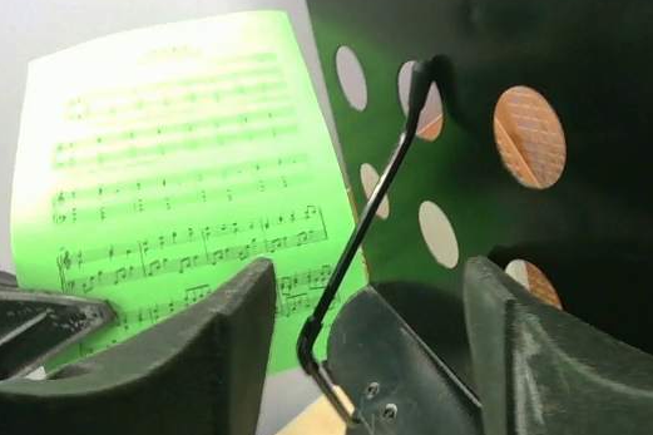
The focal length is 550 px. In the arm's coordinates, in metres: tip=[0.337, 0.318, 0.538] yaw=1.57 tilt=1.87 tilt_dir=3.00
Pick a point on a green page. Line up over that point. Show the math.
Green page: at (177, 177)
Spot straight below the gripper: (459, 413)
Gap right in the image ≈ -0.125 m
Gap up in the image ≈ 0.151 m
Image right, in the arm's axes = (cos(yaw), sin(yaw)) = (cos(1.57), sin(1.57)) = (0.001, 1.000)
Image up, in the arm's axes = (-sin(yaw), cos(yaw)) = (-1.000, 0.001)
Move = gap right × image right + gap up × image up = -0.125 × (0.001, 1.000) + 0.151 × (-1.000, 0.001) = (-0.151, -0.125) m
Goal = tip + move = (0.337, 0.318) + (-0.151, -0.125) = (0.186, 0.193) m
Length of the move = √((-0.151)² + (-0.125)²) = 0.196 m
Lined up before moving (within 0.02 m)? 0.196 ≥ 0.02, so no
